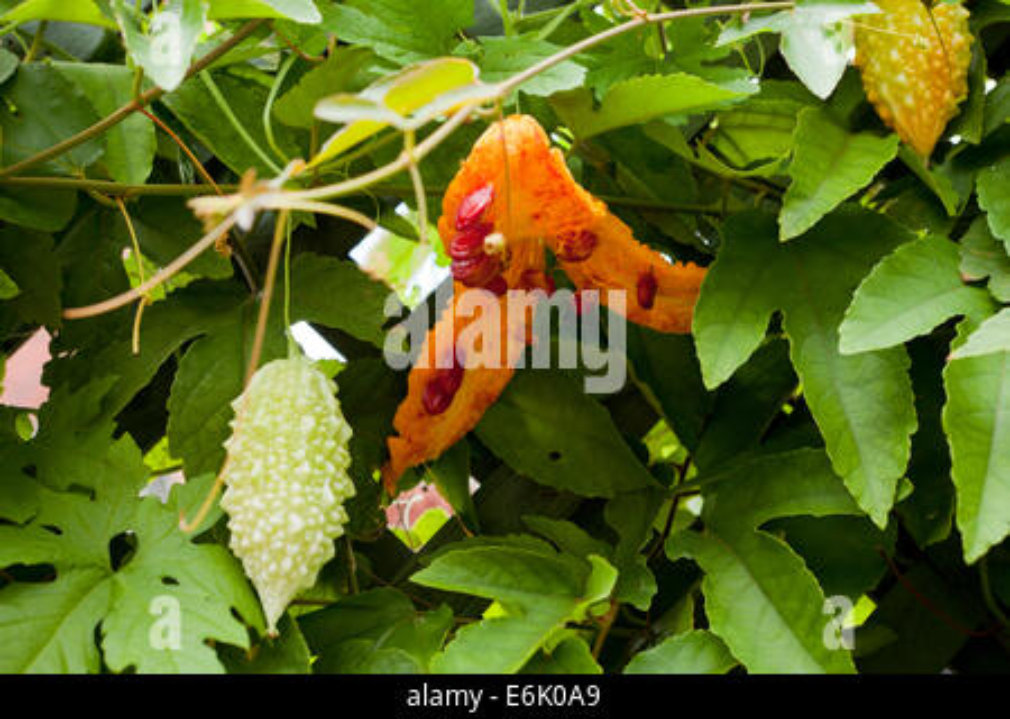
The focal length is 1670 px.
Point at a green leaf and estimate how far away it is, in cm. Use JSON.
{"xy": [811, 329], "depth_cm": 39.9}
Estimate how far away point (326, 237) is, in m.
0.503
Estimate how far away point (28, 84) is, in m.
0.434
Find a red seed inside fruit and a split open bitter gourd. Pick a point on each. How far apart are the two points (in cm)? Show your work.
Red seed inside fruit: at (443, 387), depth ≈ 41.3 cm
Split open bitter gourd: at (506, 259), depth ≈ 39.0 cm
Difference in the image plane ≈ 3.4 cm
Depth difference = 41.3 - 39.0 = 2.3 cm
Straight-line distance = √(difference in the image plane² + depth difference²) = √(3.4² + 2.3²) = 4.1 cm
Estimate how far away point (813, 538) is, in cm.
42.2
